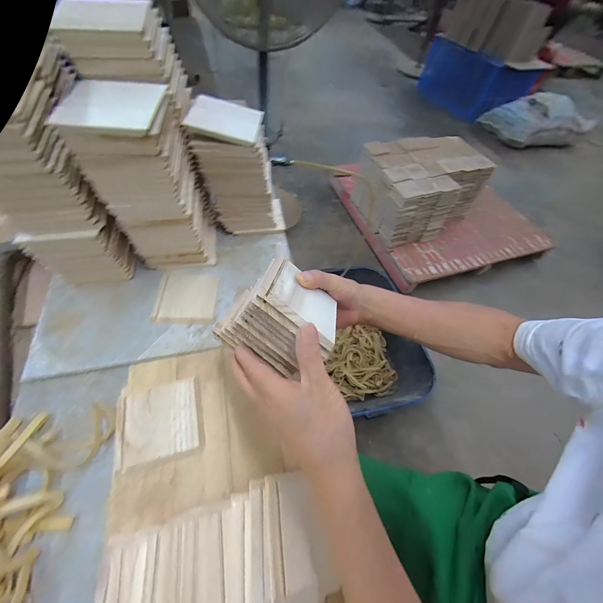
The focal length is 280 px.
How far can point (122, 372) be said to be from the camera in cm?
39.1

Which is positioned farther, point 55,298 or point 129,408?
point 55,298

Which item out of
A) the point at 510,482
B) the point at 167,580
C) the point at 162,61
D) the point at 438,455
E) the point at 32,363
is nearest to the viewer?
the point at 167,580

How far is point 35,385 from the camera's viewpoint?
372 mm

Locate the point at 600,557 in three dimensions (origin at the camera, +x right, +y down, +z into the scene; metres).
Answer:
(0.208, 0.178, 0.193)

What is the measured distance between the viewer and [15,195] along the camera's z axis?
33.3cm

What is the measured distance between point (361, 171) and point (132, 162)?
1195 mm

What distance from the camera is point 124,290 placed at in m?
0.457

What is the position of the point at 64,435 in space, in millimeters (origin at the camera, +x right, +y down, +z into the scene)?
(-292, 166, 343)

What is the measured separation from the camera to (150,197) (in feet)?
1.207

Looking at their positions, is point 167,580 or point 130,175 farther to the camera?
point 130,175

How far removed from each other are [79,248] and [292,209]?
127.8cm

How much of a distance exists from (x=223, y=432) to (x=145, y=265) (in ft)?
0.992

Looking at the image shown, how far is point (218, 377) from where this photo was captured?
38.4 centimetres

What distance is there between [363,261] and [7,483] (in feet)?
4.713

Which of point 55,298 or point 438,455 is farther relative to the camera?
point 438,455

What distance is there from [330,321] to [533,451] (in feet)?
3.656

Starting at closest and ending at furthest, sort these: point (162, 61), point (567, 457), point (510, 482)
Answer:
point (567, 457), point (162, 61), point (510, 482)

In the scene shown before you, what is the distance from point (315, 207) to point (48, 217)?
4.788 feet

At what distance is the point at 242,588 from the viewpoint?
0.246 meters

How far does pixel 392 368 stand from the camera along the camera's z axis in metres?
1.117

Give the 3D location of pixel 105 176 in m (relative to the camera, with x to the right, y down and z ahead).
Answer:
(-0.237, -0.151, 0.336)

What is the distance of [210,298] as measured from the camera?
45.1 cm
